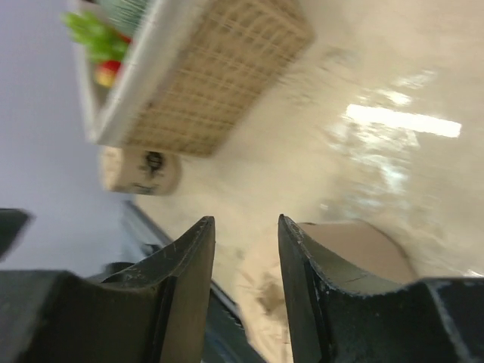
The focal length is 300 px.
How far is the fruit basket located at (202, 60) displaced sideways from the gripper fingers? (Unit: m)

My estimate is 0.05 m left.

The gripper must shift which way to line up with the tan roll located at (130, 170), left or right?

Pretty sure it's left.

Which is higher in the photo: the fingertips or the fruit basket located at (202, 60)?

In the photo, the fruit basket located at (202, 60) appears higher than the fingertips.

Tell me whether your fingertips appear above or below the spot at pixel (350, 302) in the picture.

In the picture, the fingertips are above the spot at pixel (350, 302).

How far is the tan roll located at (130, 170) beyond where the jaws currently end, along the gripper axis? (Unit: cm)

26 cm or so.

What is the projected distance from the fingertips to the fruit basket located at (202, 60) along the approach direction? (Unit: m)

Roughly 0.22 m ahead of the tips.

